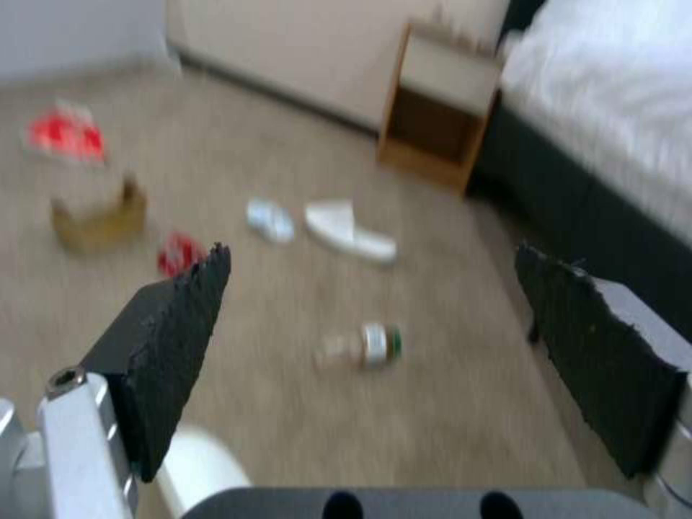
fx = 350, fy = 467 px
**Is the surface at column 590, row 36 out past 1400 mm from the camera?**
No

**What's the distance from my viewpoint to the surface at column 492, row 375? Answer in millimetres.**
758 mm

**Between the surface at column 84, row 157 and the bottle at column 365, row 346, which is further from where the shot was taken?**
The surface at column 84, row 157

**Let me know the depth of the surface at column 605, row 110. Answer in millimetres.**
748 mm

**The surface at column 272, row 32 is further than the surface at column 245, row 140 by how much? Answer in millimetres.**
383 mm

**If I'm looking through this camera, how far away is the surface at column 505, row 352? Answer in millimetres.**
833 mm

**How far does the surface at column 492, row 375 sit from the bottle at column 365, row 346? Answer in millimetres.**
311 mm

